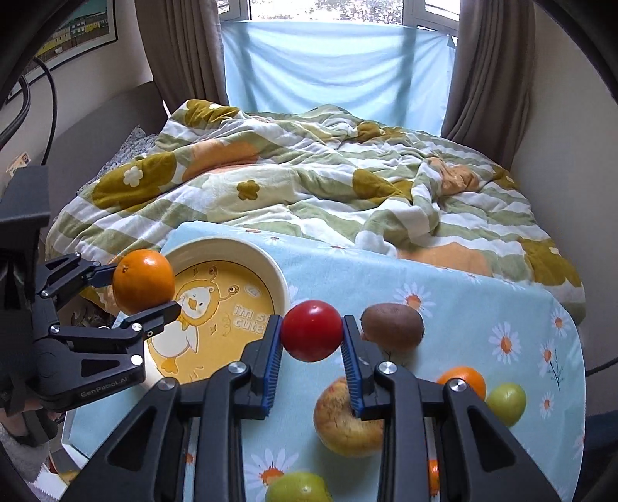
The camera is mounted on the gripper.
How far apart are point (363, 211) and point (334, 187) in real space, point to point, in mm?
Point (363, 211) and point (334, 187) sit about 110 mm from each other.
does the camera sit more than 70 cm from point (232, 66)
Yep.
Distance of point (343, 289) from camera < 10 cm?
Nope.
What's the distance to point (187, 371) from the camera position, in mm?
From the viewpoint of this photo, point (187, 371) is 206 mm away.
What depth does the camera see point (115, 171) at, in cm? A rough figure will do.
The distance from the camera to point (115, 171) is 57 cm.
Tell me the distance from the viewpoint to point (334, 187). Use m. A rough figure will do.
Relative to the camera, point (334, 187) sits at a depth of 0.64 m.
